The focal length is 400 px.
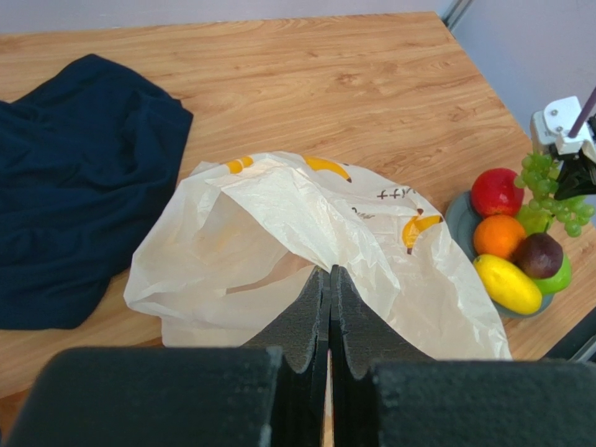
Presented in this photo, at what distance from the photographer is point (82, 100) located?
1.708ft

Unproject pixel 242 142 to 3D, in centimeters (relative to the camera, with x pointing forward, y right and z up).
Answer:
(57.7, -7.7, 11.4)

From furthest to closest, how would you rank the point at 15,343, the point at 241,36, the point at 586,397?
the point at 241,36 → the point at 15,343 → the point at 586,397

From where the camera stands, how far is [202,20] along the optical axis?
2.149ft

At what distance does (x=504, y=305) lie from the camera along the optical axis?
54.9 centimetres

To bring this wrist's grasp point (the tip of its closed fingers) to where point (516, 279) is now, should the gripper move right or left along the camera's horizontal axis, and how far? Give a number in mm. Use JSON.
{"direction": "right", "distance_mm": 287}

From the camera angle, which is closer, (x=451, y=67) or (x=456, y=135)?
(x=456, y=135)

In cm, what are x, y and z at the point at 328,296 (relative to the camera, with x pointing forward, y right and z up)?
(11.3, 0.9, -2.1)

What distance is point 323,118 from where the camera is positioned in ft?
2.124

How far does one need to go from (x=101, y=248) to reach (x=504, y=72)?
0.877 metres

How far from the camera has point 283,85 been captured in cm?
65.2

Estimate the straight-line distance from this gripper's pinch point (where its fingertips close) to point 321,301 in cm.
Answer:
3.9

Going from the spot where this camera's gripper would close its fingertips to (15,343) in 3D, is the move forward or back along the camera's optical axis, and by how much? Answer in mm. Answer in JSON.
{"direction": "forward", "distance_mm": 246}

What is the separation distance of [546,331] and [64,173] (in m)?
0.688

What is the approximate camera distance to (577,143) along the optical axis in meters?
0.378

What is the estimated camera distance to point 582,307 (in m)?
0.641

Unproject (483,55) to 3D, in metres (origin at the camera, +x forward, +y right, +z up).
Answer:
(0.897, 0.429, 0.389)

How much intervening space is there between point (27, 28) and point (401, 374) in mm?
679

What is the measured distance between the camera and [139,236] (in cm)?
44.4

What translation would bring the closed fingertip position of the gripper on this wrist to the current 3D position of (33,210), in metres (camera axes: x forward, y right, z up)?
(0.271, -0.273, 0.033)

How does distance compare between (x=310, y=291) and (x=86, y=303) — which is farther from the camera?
(x=86, y=303)

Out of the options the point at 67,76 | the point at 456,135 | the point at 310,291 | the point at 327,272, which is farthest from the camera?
the point at 456,135

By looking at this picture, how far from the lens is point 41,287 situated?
0.394 metres

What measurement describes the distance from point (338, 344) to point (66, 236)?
1.336 ft

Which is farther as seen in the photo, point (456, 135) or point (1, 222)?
point (456, 135)

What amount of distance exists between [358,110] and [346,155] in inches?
4.16

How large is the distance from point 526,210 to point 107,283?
559 mm
